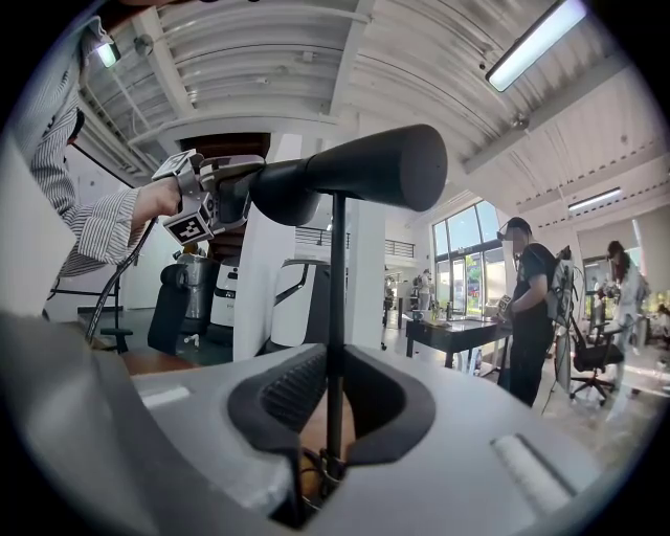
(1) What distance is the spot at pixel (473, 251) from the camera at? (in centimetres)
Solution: It's roughly 514.8 centimetres from the lens.
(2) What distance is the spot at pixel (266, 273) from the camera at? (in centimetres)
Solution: It's roughly 158.4 centimetres from the lens.
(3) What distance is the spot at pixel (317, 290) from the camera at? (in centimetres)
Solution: It's roughly 146.9 centimetres from the lens.
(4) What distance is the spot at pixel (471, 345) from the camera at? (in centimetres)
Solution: It's roughly 83.0 centimetres from the lens.
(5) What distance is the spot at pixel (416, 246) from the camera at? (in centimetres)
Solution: It's roughly 700.9 centimetres from the lens.
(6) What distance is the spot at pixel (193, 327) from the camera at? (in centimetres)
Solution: It's roughly 148.4 centimetres from the lens.
